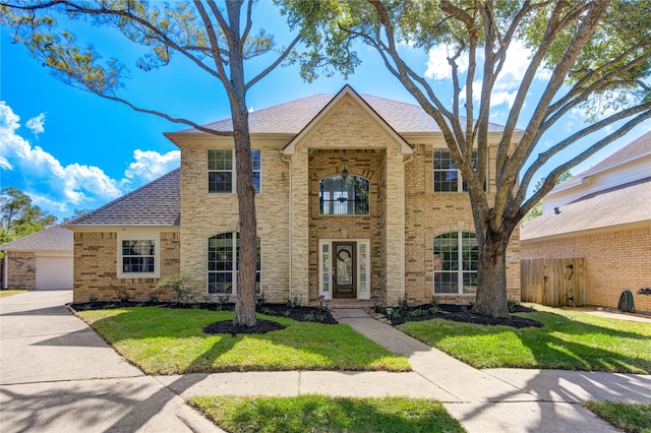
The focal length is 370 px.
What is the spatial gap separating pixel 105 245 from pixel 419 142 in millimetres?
12157

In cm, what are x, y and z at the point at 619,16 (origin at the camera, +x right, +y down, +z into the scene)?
(784, -532, 982)

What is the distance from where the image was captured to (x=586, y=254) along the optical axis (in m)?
14.6

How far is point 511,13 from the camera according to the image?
11.1 m

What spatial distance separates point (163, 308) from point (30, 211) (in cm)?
4318

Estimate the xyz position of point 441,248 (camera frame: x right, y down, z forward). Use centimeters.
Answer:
(420, 116, 1331)

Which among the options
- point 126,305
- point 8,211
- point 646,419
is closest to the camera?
point 646,419

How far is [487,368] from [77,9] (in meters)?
12.1

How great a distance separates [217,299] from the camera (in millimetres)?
13148

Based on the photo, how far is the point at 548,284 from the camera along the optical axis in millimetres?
14383

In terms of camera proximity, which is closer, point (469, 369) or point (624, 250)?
point (469, 369)

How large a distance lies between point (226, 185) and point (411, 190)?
678 centimetres

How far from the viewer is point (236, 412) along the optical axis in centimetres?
409

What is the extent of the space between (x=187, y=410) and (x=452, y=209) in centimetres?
1125

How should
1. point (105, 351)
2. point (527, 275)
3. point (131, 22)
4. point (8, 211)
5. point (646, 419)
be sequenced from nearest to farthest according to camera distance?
1. point (646, 419)
2. point (105, 351)
3. point (131, 22)
4. point (527, 275)
5. point (8, 211)

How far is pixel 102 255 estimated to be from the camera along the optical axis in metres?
13.6

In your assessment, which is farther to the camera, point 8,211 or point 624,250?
point 8,211

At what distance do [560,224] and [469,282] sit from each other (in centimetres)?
739

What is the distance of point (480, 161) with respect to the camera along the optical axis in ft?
31.4

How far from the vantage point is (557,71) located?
27.0 ft

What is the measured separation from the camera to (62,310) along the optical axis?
1241 centimetres

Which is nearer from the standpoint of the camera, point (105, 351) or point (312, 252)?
point (105, 351)

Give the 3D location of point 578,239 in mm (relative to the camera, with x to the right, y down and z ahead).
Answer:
(10373, 939, 15133)
